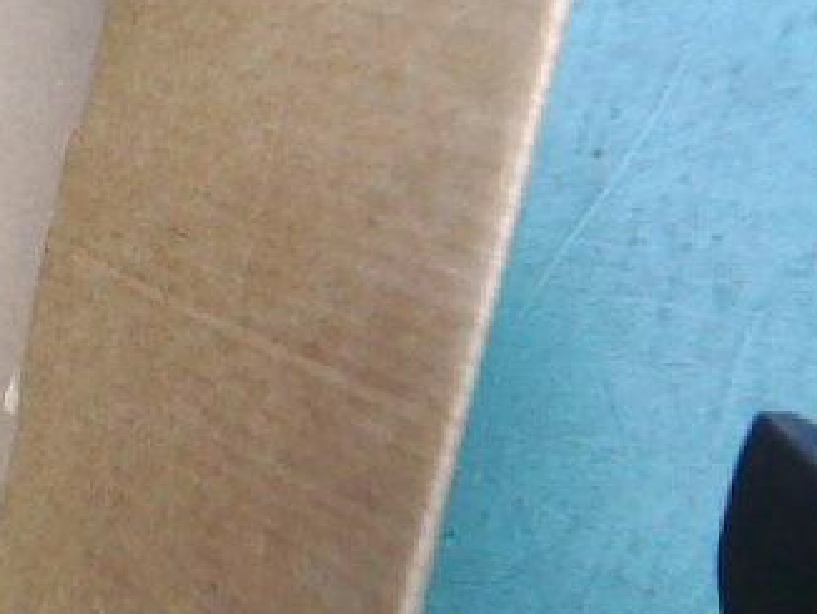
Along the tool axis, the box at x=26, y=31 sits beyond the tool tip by 17.6 centimetres.
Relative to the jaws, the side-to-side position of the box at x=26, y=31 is 5.3 centimetres to the left.
